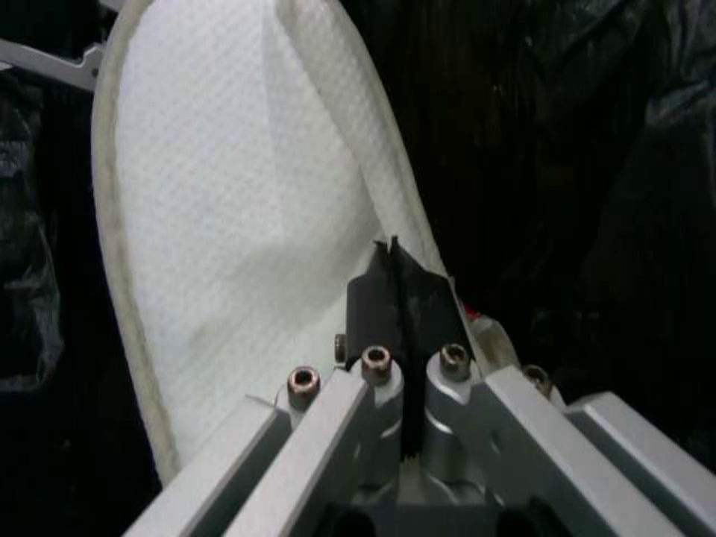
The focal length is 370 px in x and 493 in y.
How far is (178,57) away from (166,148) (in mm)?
26

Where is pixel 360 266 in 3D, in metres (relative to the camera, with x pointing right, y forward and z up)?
(0.001, 0.138, 0.000)

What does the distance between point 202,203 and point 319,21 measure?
0.215ft

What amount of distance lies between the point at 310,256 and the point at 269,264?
1.4cm

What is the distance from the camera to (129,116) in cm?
13.4

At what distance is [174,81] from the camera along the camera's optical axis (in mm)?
134

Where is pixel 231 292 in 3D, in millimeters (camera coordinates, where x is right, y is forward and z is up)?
(-44, 125, -6)

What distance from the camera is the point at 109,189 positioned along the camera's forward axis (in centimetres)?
13.2

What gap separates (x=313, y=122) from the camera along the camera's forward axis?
133 mm

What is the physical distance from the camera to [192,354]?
12.4cm

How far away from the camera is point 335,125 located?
0.134 meters

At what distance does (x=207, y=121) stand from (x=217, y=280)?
4.5 centimetres

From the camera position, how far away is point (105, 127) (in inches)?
5.29

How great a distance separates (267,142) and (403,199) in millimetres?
53

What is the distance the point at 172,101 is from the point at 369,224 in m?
0.080

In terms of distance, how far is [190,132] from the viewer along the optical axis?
13.3cm

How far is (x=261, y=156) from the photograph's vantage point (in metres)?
0.132

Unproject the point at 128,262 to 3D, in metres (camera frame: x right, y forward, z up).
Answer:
(-0.081, 0.129, 0.001)
